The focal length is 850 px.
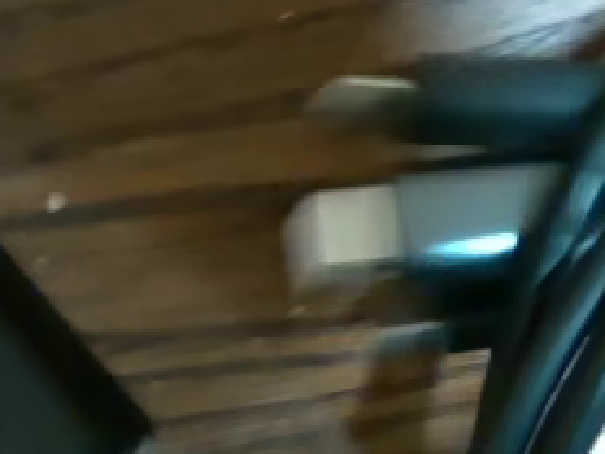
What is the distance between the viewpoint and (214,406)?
0.325 feet

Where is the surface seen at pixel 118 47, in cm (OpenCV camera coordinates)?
(-1.7, -1.7, 8.6)

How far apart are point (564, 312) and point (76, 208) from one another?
5.0cm

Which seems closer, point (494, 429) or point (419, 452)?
point (494, 429)

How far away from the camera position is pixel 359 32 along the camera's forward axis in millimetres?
85

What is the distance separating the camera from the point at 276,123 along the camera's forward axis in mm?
88

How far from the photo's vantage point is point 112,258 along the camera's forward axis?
9.3cm

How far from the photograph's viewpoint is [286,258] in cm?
9.3

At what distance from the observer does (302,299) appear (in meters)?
0.095

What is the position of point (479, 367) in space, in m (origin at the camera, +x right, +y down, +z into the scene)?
(0.021, 0.016, 0.097)

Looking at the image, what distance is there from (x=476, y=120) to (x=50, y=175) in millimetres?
43

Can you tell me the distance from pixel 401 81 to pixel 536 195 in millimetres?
18

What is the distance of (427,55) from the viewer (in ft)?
0.280

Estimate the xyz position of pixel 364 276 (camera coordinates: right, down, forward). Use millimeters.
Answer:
(7, 5, 89)

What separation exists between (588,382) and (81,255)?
53mm

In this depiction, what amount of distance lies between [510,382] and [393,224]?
20 mm

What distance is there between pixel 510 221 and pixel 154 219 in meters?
0.037

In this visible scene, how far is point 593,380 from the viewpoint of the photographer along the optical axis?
0.077 meters

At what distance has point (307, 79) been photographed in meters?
0.087
